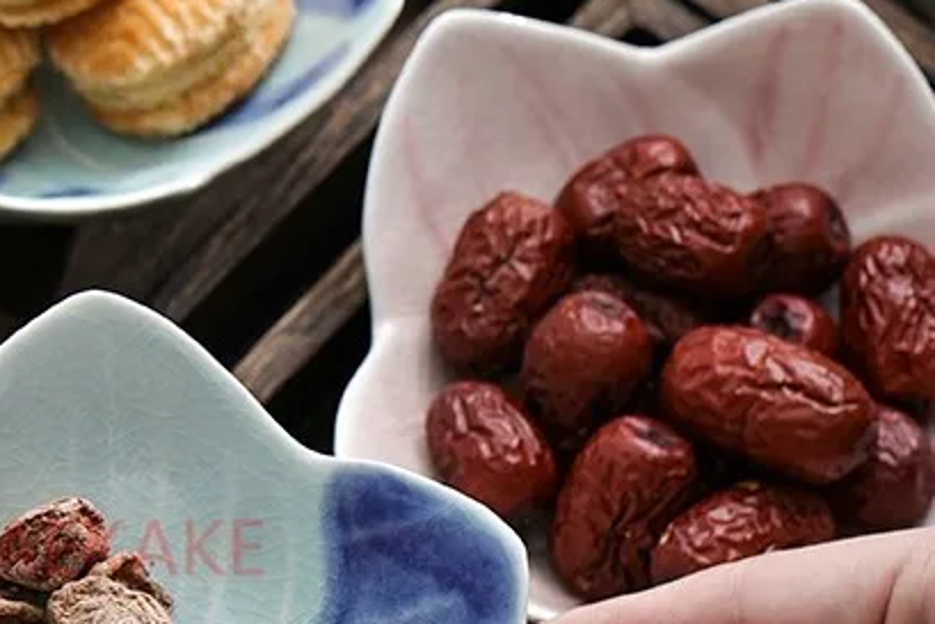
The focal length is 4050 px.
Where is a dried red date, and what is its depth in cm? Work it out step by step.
Pixel: (766, 403)
Edge pixels: (668, 360), (867, 442)
Size in pixels = √((867 - 668)² + (442 - 360)²) = 215 px
Physical size ≈ 3.4 cm
Distance = focal length × physical size / size in pixels = 4050 × 3.4 / 215 = 64.0 cm
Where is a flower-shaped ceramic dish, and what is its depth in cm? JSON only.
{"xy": [218, 568], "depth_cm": 62.2}
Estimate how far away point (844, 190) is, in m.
0.686
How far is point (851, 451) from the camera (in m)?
0.645
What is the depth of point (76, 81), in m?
0.683
